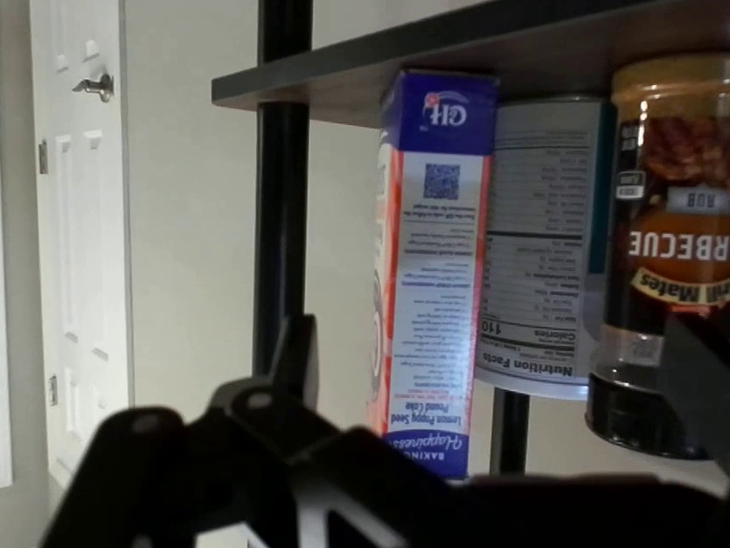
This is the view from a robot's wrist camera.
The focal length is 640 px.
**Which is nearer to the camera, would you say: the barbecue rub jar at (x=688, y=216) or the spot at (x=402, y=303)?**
The barbecue rub jar at (x=688, y=216) is closest.

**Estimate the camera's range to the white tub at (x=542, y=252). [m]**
Depth: 0.285 meters.

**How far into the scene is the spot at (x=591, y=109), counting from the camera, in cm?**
I'd estimate 27.4 centimeters.

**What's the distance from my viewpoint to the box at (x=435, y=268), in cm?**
Approximately 26.0 centimeters.

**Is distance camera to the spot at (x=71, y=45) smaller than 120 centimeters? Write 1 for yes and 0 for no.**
0

